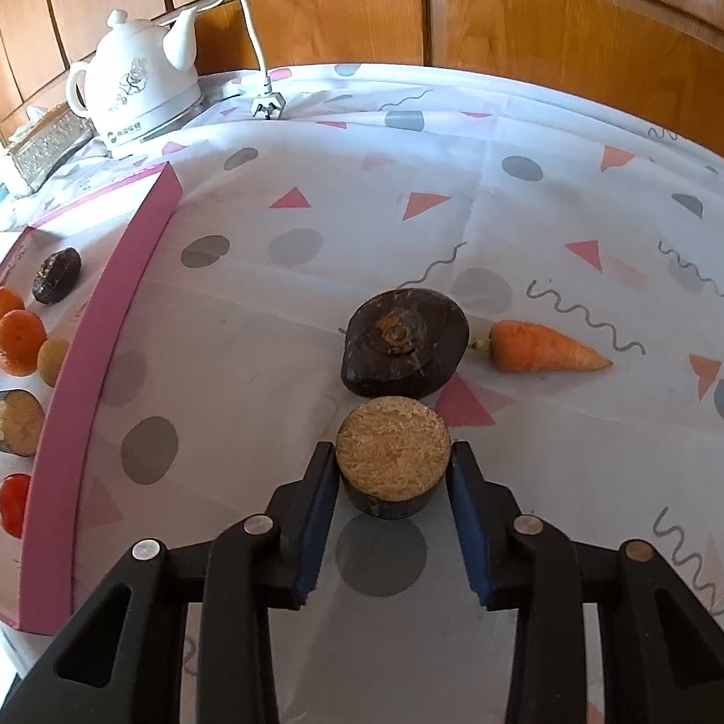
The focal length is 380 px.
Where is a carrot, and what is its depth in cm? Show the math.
Position in the image: (518, 344)
Edge pixels: (540, 370), (542, 324)
Apparent size = √((542 − 540)² + (370 − 324)²) = 46 px
Actual size ≈ 1.9 cm
Distance = focal length × actual size / apparent size = 380 × 1.9 / 46 = 15.7 cm
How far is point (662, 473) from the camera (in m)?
0.123
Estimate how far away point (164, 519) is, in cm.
11.8
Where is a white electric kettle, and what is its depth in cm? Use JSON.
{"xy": [139, 82], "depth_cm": 27.6}
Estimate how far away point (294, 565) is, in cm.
6.5
